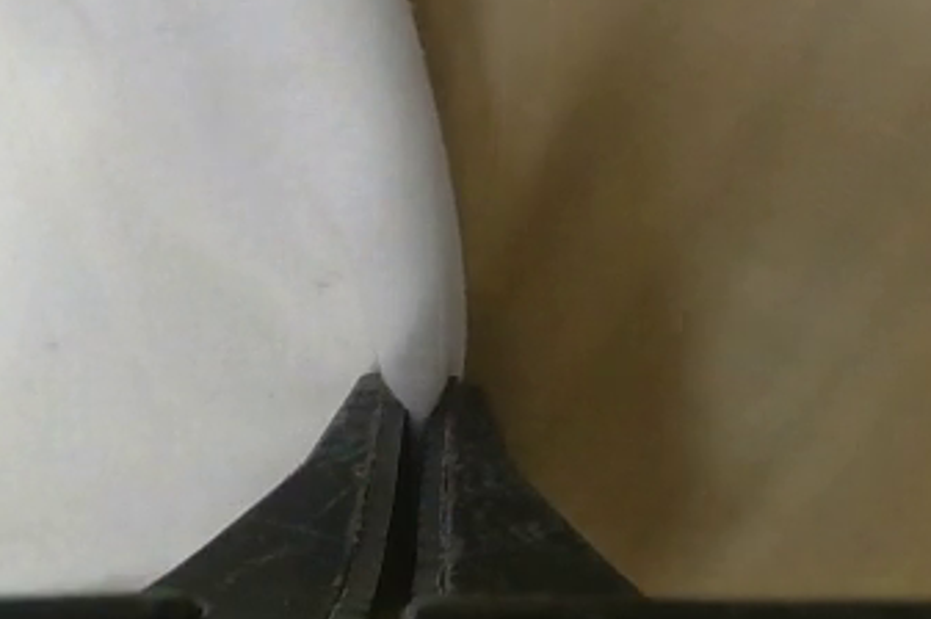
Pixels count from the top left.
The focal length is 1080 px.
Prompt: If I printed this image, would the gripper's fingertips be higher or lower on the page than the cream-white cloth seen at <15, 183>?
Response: Lower.

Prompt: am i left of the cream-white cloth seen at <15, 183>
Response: No.

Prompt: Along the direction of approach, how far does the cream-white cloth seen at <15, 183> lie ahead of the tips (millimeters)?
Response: 20 mm.

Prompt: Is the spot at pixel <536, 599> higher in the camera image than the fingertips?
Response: No.

